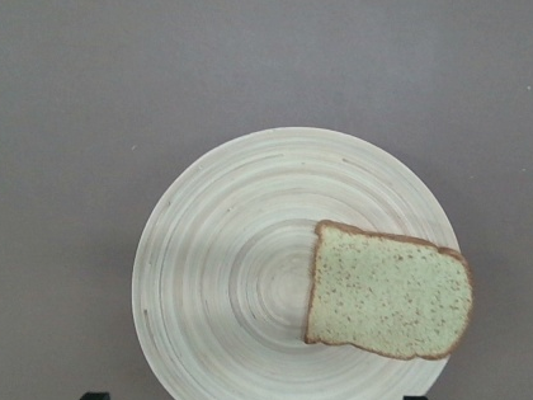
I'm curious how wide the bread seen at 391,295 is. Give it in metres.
0.140
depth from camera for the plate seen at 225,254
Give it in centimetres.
46.4
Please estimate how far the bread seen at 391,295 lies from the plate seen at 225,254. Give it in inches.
6.2
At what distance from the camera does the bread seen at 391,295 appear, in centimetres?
43.6
